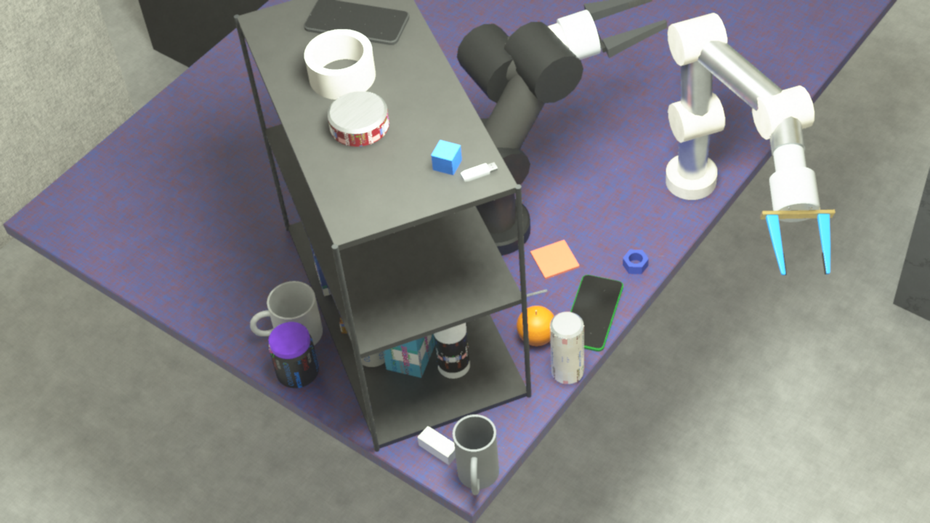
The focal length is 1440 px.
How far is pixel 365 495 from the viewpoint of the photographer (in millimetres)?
3218

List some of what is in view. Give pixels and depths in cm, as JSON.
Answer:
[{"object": "nut", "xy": [635, 266], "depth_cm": 248.1}, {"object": "plug", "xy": [478, 172], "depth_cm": 196.8}]

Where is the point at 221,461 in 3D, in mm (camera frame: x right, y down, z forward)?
(-558, 460, 3299)

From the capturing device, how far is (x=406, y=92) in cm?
209.2

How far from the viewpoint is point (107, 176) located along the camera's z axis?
8.955ft

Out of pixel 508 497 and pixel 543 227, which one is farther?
pixel 508 497

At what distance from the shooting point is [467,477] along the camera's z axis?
222.3cm

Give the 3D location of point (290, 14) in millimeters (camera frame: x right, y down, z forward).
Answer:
(-269, -382, 2220)

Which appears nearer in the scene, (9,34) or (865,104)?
(9,34)

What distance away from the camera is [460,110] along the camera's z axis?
2062 millimetres

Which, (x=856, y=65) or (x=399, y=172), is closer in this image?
(x=399, y=172)

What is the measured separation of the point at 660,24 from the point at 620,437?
1.206 meters

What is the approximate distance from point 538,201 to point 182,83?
78.8cm

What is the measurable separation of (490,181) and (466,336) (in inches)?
16.30

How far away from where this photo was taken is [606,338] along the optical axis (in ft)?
7.885

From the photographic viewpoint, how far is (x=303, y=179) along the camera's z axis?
2.336m

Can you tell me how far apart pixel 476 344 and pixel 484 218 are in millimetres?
237

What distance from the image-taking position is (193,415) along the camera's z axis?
3.386 m
